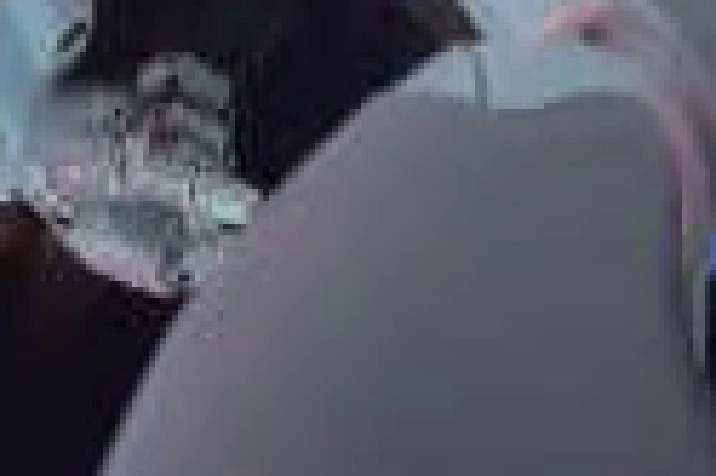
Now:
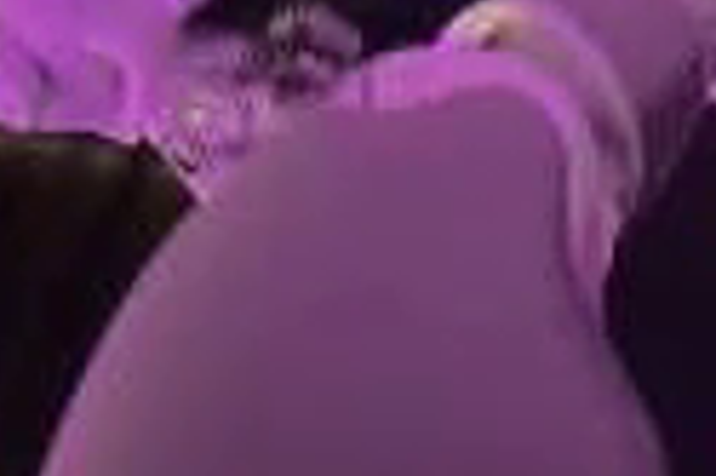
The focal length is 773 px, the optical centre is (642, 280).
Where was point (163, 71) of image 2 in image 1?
[38, 131]
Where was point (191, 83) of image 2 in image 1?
[66, 141]
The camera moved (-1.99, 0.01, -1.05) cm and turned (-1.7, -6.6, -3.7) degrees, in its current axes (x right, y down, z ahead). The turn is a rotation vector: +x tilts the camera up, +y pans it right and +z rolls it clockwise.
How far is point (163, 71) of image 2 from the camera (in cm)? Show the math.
Match in image 1: (38, 131)
Lens distortion: too large to triangulate
Depth by eye ≈ 36.3 cm
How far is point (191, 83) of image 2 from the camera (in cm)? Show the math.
Match in image 1: (66, 141)
Lens distortion: too large to triangulate
Depth by eye ≈ 36.2 cm
